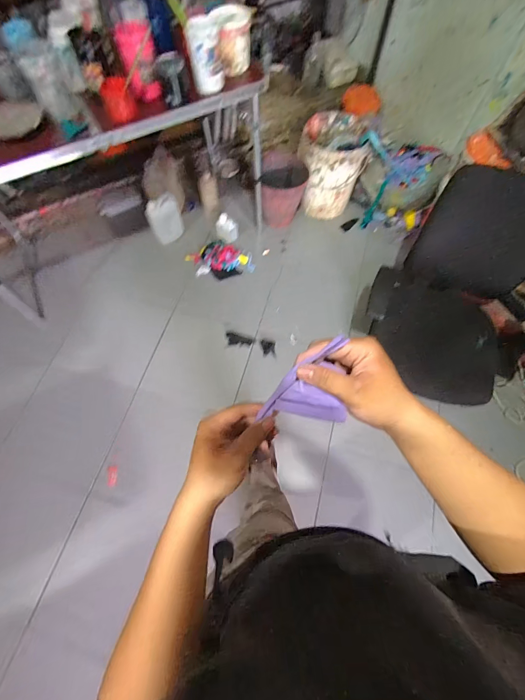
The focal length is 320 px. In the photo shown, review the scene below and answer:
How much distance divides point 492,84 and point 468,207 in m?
0.562

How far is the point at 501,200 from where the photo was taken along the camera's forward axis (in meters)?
1.216

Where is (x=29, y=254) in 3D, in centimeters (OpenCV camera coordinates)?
(-110.0, -44.9, 150.9)

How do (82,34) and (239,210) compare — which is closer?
(82,34)

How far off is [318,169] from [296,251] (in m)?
0.373

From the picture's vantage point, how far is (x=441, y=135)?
1600 millimetres

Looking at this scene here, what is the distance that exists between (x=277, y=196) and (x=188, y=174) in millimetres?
515

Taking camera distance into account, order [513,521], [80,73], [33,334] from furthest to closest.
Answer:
1. [33,334]
2. [80,73]
3. [513,521]

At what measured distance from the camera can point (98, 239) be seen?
1645 millimetres

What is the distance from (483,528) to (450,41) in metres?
2.000

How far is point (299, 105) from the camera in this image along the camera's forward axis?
184.8 centimetres

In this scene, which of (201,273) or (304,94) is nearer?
(201,273)

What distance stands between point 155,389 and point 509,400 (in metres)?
1.419

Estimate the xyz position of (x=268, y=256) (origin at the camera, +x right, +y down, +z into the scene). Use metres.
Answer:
(0.028, -0.459, 1.583)

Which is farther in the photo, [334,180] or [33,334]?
[334,180]

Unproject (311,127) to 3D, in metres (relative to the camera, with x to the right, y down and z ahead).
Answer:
(0.226, -1.027, 1.481)

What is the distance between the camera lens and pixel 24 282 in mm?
1480

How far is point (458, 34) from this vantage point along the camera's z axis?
4.545ft

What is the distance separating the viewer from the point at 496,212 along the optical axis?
1248 millimetres

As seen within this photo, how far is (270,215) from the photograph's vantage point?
1.533 metres

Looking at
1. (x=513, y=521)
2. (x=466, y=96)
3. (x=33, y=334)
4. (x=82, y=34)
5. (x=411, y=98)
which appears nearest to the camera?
(x=513, y=521)

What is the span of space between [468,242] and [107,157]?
162.6cm

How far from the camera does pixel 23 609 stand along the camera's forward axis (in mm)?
1010
